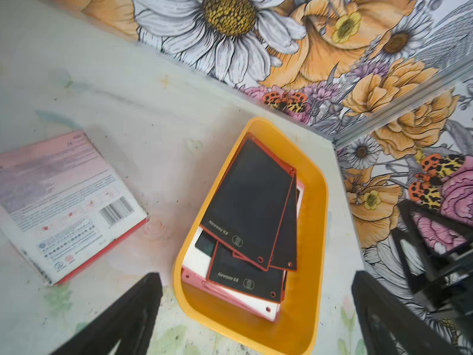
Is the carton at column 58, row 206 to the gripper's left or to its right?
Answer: Left
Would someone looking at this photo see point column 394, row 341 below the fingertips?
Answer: Yes
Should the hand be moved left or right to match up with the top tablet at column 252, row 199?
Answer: Left
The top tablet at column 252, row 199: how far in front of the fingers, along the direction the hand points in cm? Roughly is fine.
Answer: 26 cm
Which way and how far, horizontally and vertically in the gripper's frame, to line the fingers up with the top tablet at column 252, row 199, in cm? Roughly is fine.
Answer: 1 cm to the left, 13 cm down
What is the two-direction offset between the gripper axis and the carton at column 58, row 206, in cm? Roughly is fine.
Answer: 21 cm to the left, 4 cm down
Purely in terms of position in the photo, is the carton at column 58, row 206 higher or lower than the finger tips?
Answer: Higher
